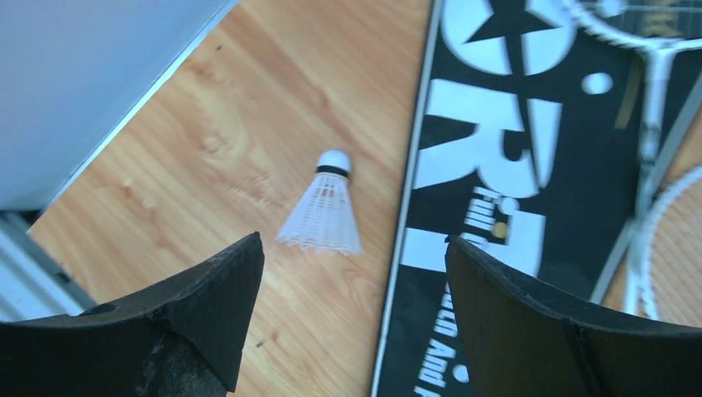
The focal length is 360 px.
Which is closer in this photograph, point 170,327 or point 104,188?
point 170,327

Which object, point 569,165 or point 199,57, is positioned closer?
point 569,165

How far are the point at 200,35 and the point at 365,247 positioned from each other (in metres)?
0.227

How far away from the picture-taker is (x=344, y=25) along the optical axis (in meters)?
0.295

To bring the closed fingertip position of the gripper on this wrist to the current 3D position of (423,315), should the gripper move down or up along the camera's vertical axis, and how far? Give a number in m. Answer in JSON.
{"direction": "down", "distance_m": 0.067}

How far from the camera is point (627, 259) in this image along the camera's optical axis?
0.271m

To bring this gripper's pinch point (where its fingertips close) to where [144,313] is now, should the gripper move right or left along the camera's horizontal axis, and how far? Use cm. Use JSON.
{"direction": "left", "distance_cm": 4.2}

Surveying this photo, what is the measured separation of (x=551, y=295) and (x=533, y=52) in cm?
25.0

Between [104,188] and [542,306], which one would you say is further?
[104,188]

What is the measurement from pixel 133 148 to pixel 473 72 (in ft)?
0.940

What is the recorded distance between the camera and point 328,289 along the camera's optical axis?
0.292 m

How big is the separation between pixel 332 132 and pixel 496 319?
0.222m

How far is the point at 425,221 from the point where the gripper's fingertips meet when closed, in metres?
0.131

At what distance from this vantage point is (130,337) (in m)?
0.064

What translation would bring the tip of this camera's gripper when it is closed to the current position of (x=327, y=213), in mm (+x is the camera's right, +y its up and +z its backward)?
(-20, 9, -110)

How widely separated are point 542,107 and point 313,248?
0.694 ft

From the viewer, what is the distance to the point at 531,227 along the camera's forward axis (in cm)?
26.9

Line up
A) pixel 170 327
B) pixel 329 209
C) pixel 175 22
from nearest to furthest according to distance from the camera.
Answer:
pixel 170 327, pixel 329 209, pixel 175 22

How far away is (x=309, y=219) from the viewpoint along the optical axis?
263mm

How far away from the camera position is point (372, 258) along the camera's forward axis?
0.291 m

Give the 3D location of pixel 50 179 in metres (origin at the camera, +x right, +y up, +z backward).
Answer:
(-0.270, 0.020, -0.311)

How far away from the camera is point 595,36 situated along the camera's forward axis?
275 mm

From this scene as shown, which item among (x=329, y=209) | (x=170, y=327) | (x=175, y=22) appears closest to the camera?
(x=170, y=327)

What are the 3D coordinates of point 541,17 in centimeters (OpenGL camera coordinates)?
(14.4, 14.4, -27.6)

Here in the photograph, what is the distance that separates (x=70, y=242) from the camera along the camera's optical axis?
30.4 centimetres

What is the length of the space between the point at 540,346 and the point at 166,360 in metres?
0.081

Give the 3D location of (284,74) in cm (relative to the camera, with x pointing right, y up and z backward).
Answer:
(-6.1, 10.6, -29.7)
